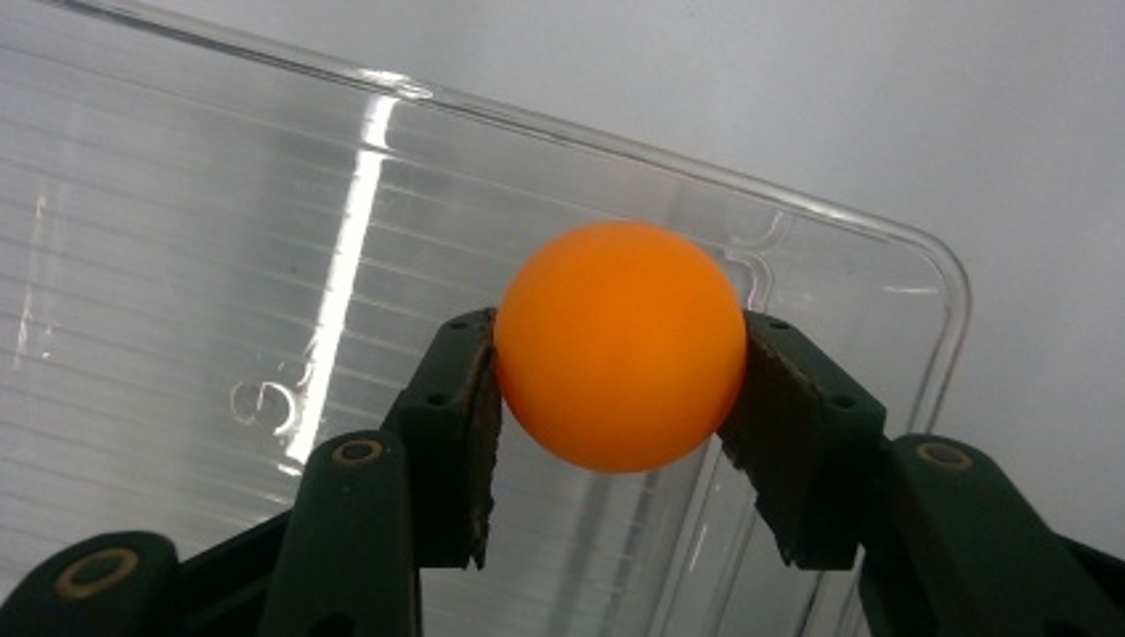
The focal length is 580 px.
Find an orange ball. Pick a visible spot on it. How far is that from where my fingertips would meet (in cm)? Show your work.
Where the fingertips would meet: pixel (611, 357), depth: about 11.4 cm
Orange ball: pixel (611, 378), depth: about 7.0 cm
Ahead = object depth - fingertip depth = 7.0 - 11.4 = -4.4 cm
Right of the fingertips: about -0.4 cm
Down from the fingertips: about 0.0 cm
Distance = sqrt(ahead^2 + right^2 + down^2) = sqrt((-4.4)^2 + (-0.4)^2 + 0.0^2) = 4.4 cm
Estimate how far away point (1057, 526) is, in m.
0.168
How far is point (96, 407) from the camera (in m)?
0.168
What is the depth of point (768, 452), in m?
0.082
